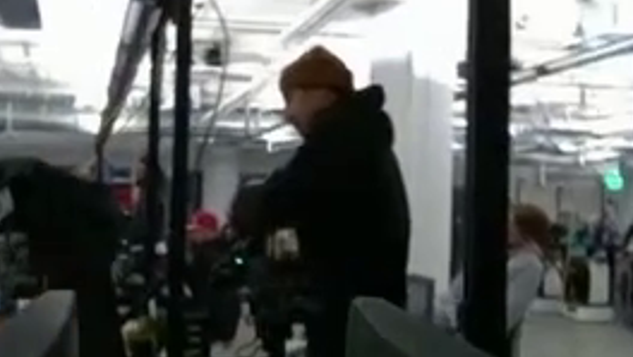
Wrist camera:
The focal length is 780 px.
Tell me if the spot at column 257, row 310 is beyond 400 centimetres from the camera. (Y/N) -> N
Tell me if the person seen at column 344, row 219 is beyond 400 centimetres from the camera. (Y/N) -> N
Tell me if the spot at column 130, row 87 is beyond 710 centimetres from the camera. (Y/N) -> N
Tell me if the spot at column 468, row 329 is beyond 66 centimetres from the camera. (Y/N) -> Y
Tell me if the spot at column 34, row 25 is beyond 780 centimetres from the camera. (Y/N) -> N
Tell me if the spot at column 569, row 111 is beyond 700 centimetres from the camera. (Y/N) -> N
